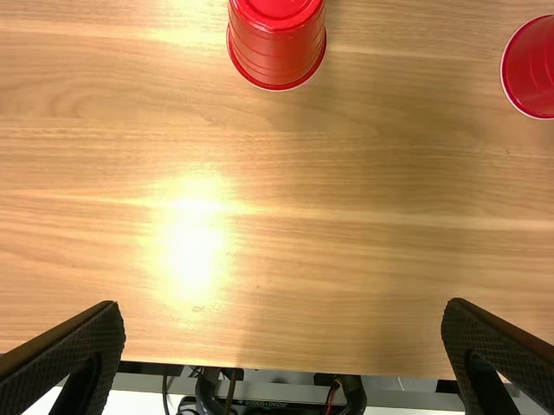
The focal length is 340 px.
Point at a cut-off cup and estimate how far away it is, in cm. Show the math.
Location: (530, 68)
Opposite edges: (527, 22), (527, 115)
Size in pixels = 115 - 22 = 93 px
Actual size ≈ 8.6 cm
Distance = focal length × actual size / size in pixels = 340 × 8.6 / 93 = 31.4 cm
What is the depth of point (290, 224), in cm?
34.9
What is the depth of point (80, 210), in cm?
34.3
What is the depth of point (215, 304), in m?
0.361
